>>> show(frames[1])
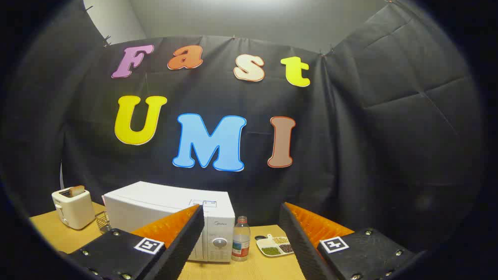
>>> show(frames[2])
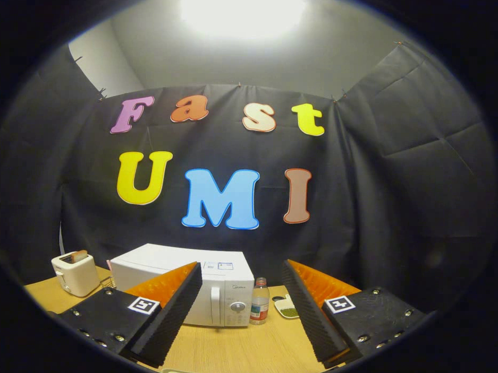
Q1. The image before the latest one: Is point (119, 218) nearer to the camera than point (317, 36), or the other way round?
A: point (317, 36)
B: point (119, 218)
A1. B

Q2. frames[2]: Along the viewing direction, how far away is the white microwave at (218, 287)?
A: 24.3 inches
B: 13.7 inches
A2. B

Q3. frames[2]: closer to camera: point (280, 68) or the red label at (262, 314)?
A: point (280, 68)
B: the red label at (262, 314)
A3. B

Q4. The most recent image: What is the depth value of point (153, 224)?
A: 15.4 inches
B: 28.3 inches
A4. B

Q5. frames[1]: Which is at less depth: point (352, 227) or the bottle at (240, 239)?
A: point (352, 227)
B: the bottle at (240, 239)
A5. B

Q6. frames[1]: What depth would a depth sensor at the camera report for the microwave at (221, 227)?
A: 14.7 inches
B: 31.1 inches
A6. A

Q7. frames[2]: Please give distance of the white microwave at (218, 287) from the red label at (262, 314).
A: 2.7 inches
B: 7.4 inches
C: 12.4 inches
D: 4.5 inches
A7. B

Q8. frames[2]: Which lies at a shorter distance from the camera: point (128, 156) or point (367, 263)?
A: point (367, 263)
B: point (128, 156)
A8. A

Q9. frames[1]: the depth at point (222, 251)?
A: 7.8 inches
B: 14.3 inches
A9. B

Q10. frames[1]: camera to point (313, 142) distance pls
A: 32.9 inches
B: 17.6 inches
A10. A

